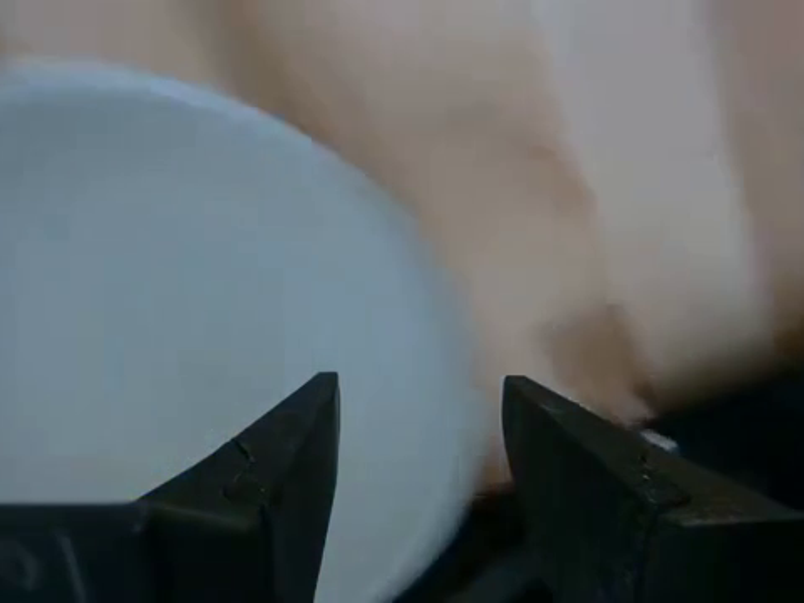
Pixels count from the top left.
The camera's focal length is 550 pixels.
Where in the image do you see the white bowl, and how far from the camera (in centimeters)?
<133, 302>, 19.0 centimeters

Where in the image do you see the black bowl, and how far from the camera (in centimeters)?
can't see any black bowl

